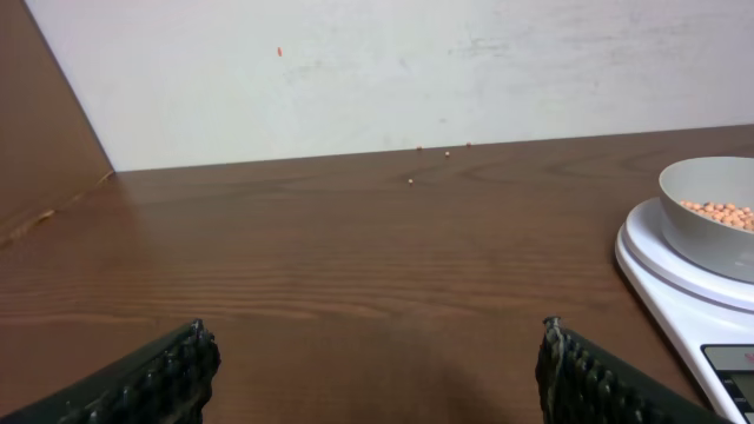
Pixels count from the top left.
Report fingertip-to-bowl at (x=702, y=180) range. Reply in plain English.
The distance separating the bowl from the fingertips is 357 millimetres.
For alignment with the scale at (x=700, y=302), would you move the gripper left or right? Reply in plain English.
From the hand's current position, the scale is to the right.
How far back from the lens is the scale? Reply in plain English.
In this image, the depth of the scale is roughly 263 millimetres.
